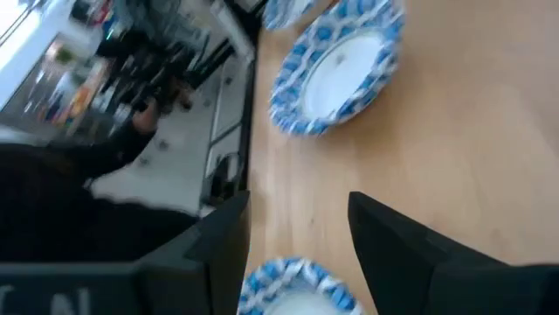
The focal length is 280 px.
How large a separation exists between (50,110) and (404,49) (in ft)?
8.290

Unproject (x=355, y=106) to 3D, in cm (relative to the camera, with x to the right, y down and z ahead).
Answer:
(7.1, -4.8, 26.5)

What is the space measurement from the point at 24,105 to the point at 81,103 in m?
0.332

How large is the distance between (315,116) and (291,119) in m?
0.032

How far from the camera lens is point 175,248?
0.062 meters

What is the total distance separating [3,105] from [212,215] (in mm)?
2628

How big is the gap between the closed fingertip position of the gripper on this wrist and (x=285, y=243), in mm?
226

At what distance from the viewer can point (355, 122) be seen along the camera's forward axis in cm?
31.5

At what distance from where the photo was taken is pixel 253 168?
1.421 ft

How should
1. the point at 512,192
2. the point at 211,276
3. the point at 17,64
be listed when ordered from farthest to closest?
the point at 17,64
the point at 512,192
the point at 211,276

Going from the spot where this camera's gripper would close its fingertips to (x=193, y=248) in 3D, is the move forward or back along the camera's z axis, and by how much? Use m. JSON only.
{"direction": "back", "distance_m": 0.047}

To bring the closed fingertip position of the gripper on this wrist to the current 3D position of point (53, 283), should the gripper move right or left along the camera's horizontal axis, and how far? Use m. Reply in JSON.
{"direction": "left", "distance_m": 0.038}

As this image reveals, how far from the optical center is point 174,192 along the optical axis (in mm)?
2264

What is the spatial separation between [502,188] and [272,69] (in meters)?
0.409

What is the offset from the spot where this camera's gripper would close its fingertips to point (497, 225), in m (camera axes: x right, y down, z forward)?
(0.133, 0.026, 0.076)

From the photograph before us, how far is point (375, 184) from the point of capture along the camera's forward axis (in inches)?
10.48

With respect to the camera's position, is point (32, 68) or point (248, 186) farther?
point (32, 68)

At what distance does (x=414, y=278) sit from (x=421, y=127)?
21.4 cm

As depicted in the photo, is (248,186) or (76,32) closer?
(248,186)

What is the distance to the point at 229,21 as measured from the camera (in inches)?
24.46

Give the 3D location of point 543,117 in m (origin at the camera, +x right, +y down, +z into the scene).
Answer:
(0.179, -0.027, 0.190)

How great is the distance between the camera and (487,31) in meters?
0.242

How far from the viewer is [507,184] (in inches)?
7.48

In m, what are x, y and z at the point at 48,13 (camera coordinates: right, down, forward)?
(-1.758, -1.094, 2.122)

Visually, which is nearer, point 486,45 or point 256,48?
point 486,45

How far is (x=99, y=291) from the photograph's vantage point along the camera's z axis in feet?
0.113

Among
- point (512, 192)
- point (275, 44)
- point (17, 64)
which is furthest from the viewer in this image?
point (17, 64)
